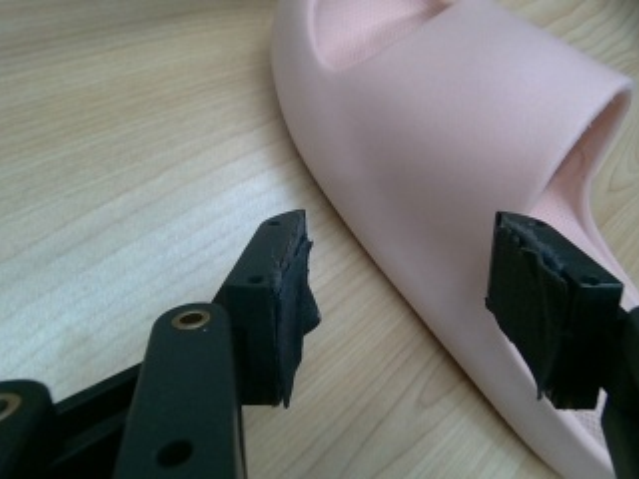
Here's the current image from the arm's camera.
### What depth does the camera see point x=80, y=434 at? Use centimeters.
6.7 cm

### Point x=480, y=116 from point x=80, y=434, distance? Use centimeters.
13.0 cm

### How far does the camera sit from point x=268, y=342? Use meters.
0.077 m

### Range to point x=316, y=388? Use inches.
6.0 in

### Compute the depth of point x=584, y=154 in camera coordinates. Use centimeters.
17.2 cm

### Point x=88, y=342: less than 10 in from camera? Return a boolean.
true

